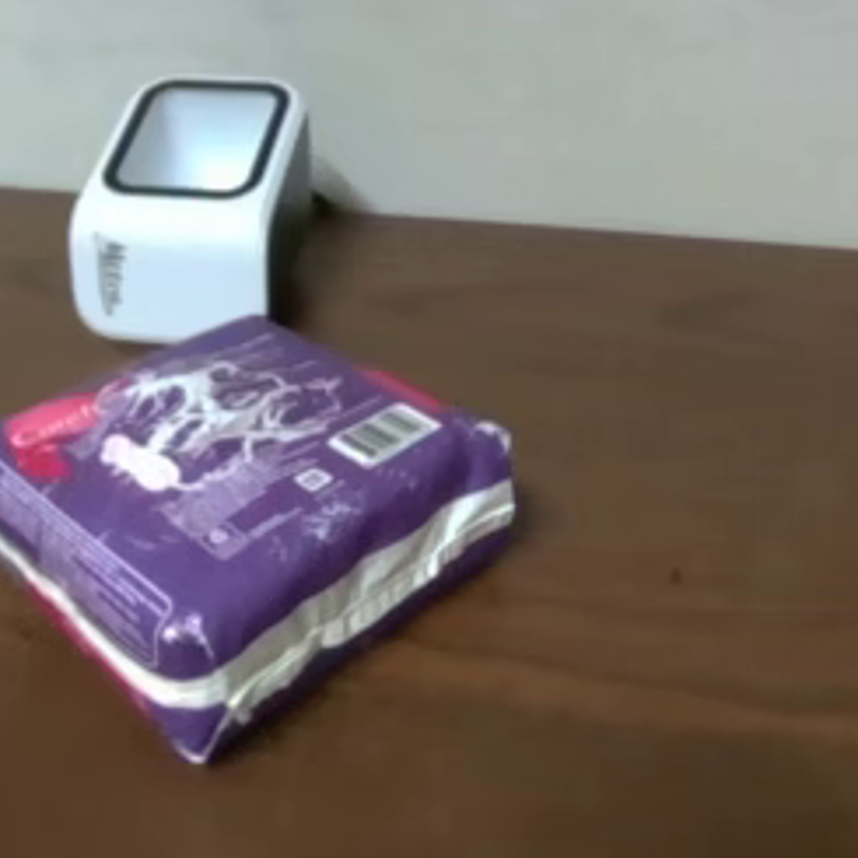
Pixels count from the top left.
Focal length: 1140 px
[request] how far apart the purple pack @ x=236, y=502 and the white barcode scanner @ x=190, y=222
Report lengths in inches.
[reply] 7.6 inches
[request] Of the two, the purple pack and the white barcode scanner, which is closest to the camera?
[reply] the purple pack
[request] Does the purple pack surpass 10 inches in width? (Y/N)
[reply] N
